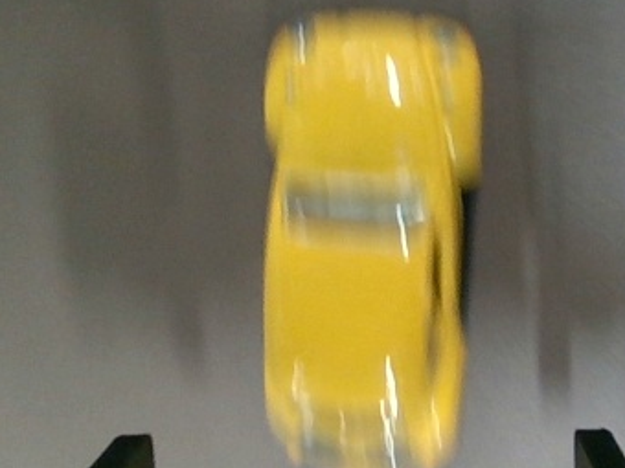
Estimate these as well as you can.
- wrist image vertical delta from the gripper's centerline to the yellow beetle car @ x=368, y=245 (cm): 5.1 up
- lateral gap from the jaws to the yellow beetle car @ x=368, y=245 (cm): 0.2 to the right
